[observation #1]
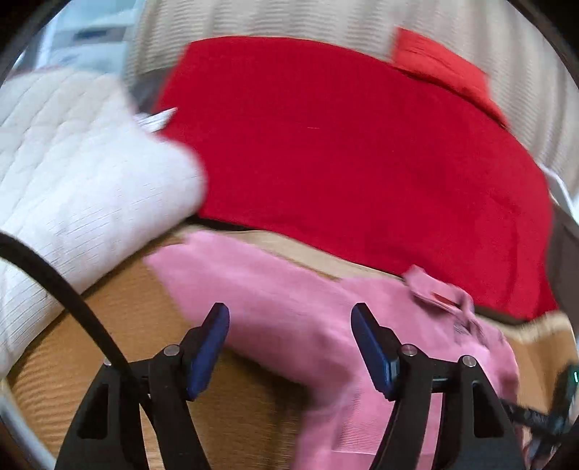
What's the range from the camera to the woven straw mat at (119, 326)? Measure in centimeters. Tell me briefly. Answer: About 21.9 centimetres from the camera.
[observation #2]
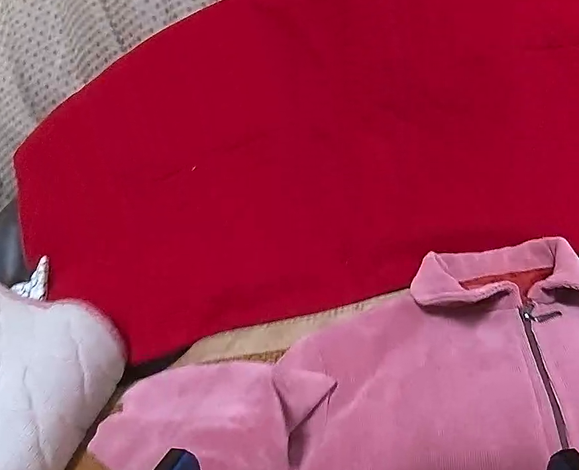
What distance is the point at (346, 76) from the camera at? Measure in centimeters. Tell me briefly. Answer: Its depth is about 57.0 centimetres.
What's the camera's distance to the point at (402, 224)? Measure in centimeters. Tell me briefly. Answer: Its depth is about 50.1 centimetres.
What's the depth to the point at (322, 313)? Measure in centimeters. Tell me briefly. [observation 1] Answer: It's roughly 23.4 centimetres from the lens.
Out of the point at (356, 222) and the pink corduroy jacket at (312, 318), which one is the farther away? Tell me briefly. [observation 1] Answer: The point at (356, 222) lies farther out.
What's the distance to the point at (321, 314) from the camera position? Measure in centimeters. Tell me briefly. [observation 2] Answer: Somewhere near 48.2 centimetres.
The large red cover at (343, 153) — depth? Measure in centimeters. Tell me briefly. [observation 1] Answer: It's 46.1 centimetres away.
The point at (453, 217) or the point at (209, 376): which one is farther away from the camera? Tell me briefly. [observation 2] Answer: My answer is the point at (453, 217).
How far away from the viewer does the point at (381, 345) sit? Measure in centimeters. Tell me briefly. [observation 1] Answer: The depth is 8.1 centimetres.
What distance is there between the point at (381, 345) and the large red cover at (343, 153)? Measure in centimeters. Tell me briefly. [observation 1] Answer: That's roughly 46.7 centimetres.
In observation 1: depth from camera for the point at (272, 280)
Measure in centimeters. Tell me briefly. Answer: 28.4 centimetres.
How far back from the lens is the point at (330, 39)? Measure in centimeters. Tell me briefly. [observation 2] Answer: Its depth is about 59.0 centimetres.
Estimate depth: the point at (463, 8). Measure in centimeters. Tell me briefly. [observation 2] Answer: Somewhere near 51.3 centimetres.
